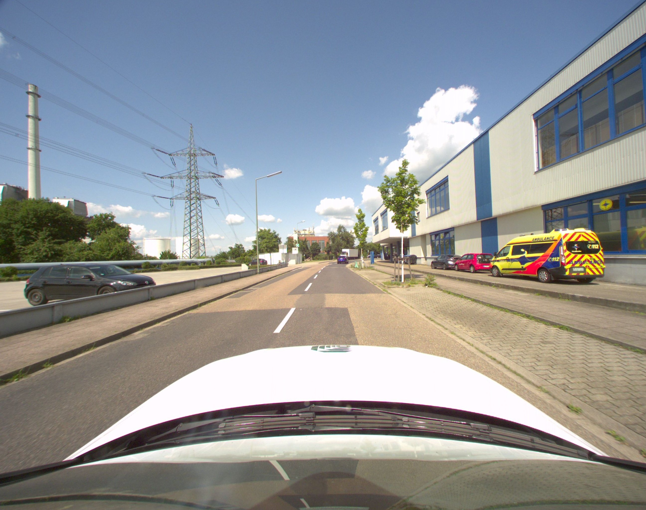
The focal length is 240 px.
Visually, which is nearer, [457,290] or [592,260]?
[457,290]

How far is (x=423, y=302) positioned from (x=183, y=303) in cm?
757

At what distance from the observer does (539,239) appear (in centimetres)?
1162

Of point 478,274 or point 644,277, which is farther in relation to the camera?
point 478,274

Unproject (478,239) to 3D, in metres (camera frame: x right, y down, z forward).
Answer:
(12.76, -1.13, 20.45)

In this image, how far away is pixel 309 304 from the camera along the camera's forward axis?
698cm

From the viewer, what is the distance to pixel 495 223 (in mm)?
18286

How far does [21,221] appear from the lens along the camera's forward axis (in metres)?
50.3

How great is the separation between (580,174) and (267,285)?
53.8 feet

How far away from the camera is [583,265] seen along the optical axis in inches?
403

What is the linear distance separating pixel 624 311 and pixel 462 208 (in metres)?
18.9

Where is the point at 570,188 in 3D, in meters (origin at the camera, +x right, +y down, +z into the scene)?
(12.07, -3.17, 12.00)

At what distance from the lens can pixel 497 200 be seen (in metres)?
17.4

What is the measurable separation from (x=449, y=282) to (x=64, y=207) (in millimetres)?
79722

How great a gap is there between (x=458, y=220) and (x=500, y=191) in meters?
6.04

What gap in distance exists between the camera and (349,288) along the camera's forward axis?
11.1 metres

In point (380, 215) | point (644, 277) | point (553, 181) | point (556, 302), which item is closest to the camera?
point (556, 302)

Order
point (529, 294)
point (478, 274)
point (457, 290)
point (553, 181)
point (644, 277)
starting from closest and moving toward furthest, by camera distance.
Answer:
point (529, 294) → point (457, 290) → point (644, 277) → point (553, 181) → point (478, 274)

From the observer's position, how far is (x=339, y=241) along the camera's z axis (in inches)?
3145

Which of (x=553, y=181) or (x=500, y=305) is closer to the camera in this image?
(x=500, y=305)

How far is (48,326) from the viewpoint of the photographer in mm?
5123

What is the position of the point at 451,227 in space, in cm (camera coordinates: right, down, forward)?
(1248, -260, 2422)

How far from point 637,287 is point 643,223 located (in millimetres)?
2494
